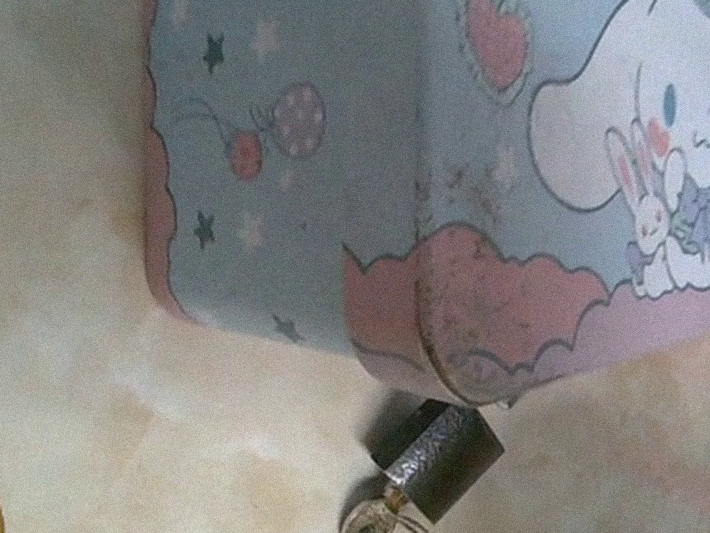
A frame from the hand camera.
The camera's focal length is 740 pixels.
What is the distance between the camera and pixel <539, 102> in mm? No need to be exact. About 107 mm from the camera.
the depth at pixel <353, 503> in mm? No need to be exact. 191 mm or so.
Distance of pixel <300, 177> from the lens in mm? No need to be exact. 108 mm from the camera.
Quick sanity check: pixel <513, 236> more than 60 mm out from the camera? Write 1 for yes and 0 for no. 1
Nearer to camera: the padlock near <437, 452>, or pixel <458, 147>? Pixel <458, 147> is nearer.
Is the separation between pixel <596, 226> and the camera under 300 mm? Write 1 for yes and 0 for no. 1
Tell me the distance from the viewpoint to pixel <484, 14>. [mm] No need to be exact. It's roughly 97 mm from the lens.
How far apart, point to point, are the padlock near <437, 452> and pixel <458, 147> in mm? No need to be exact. Around 117 mm.
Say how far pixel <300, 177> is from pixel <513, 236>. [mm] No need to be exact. Roughly 32 mm.
